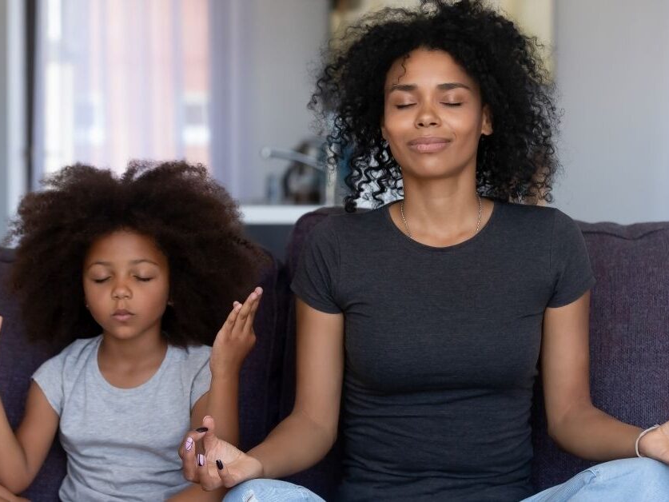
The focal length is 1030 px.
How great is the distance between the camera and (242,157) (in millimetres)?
6161

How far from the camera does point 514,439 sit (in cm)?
167

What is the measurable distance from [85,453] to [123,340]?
0.68ft

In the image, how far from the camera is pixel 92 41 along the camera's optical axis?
575cm

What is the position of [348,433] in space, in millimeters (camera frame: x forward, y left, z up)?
(1727, -23, -306)

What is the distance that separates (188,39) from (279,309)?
4349 mm

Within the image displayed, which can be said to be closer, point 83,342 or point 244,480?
point 244,480

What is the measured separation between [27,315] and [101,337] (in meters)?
0.14

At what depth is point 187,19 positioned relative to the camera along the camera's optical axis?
6041 mm

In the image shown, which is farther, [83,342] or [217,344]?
[83,342]

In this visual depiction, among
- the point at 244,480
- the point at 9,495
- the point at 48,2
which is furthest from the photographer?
the point at 48,2

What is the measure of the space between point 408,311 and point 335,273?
14 cm

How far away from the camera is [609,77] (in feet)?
13.6

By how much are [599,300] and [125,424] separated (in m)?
0.86

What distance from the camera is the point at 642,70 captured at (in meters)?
4.11

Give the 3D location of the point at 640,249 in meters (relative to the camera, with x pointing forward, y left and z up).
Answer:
(1.88, -0.55, 0.00)

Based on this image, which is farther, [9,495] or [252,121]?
[252,121]

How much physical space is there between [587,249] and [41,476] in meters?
1.05

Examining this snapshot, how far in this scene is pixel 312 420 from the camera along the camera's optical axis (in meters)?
1.69

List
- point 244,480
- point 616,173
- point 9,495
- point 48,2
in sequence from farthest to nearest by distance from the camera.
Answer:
1. point 48,2
2. point 616,173
3. point 9,495
4. point 244,480

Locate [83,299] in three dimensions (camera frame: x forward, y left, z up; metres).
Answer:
(1.93, 0.47, -0.09)

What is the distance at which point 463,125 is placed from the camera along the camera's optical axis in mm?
1668

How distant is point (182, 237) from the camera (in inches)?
72.1
